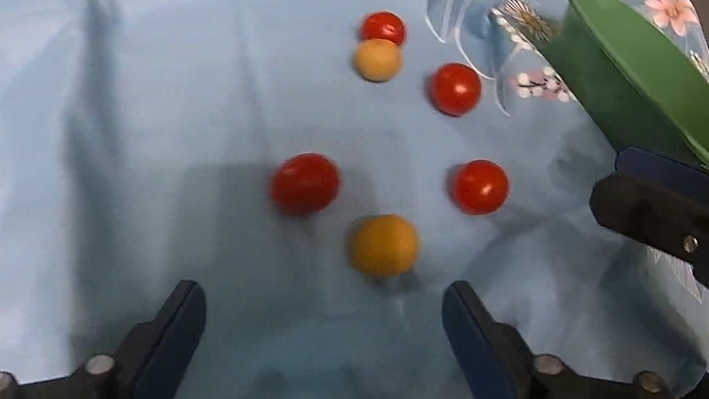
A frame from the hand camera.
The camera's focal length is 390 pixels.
how wide the yellow fruit at (x=383, y=247) is, in cm? Leave out the unit.
Answer: 2.8
Tell me the distance between the green bowl at (x=639, y=88) and the blue floral cloth at (x=57, y=131). In cm, please. Leave out the unit.
Answer: 28.9
Estimate the red tomato at (x=306, y=185)'s real width, not how big it looks in the image. In cm, please. Leave out the unit.
Answer: 2.9
